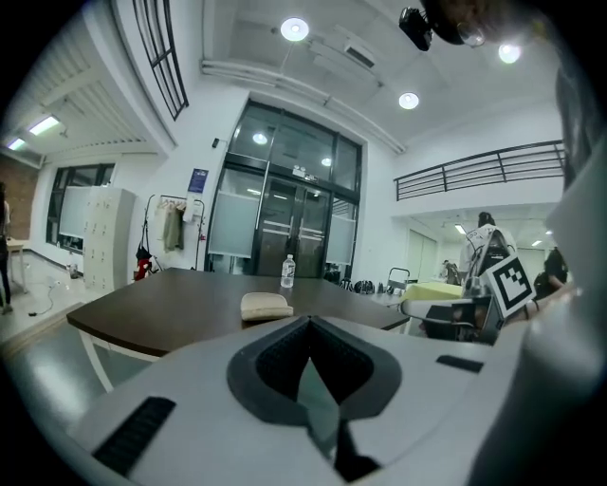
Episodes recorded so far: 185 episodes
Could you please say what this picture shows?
This is a wide-angle view from a gripper facing a dark table with a clear bottle and a beige object on it, in a bright room with tall glass doors.
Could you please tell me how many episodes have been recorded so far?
So far, 185 episodes have been recorded.
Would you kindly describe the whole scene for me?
The scene is a high-ceilinged indoor space with white walls, round ceiling lights and tall dark-framed glass doors behind a dark table. To the left are pale lockers and a rack with hanging clothes, while to the right there are people, a black-and-white square marker and a railing higher up. The gripper's dark jaws are visible in the foreground.
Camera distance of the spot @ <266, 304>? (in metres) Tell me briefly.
Approximately 0.44 m.
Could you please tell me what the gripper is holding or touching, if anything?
The gripper does not appear to be holding or touching any object.
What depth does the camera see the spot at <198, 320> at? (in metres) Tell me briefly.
Around 0.34 m.
